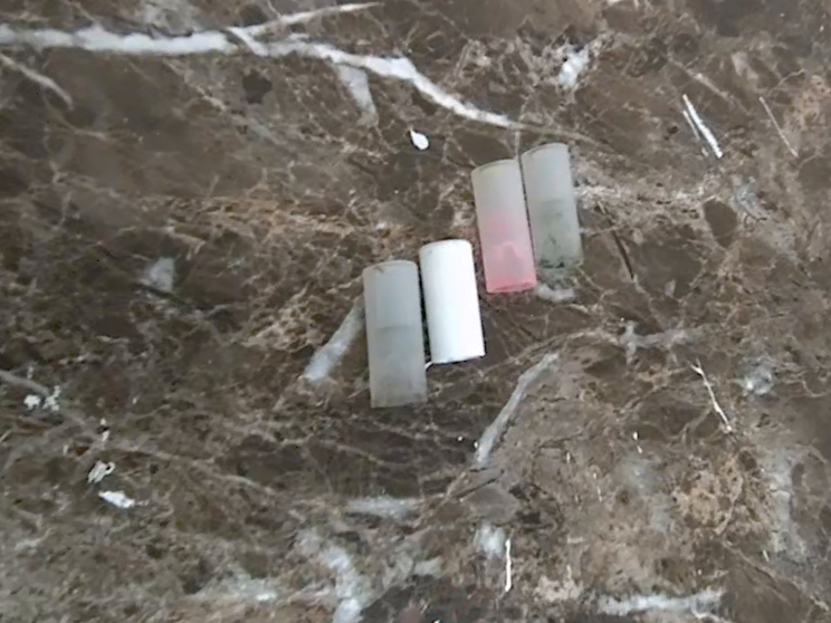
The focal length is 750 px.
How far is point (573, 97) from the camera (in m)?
0.261
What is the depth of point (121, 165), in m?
0.189
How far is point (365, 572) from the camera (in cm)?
19.3
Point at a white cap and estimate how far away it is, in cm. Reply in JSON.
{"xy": [447, 259], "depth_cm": 21.0}
